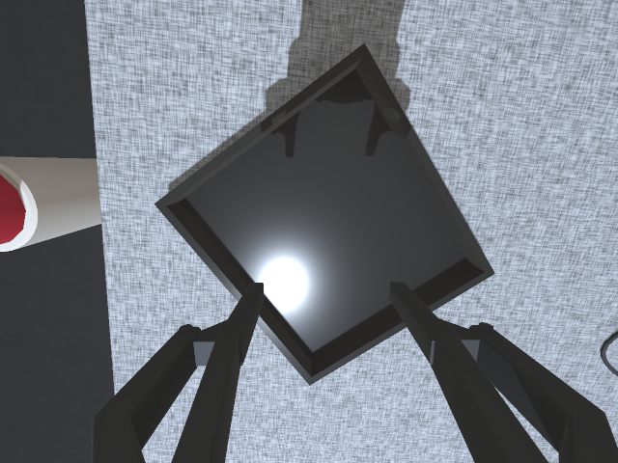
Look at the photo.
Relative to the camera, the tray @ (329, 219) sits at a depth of 28 centimetres.
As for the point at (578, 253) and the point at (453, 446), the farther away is the point at (453, 446).
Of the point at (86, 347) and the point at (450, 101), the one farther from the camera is the point at (86, 347).
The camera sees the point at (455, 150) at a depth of 27 centimetres.
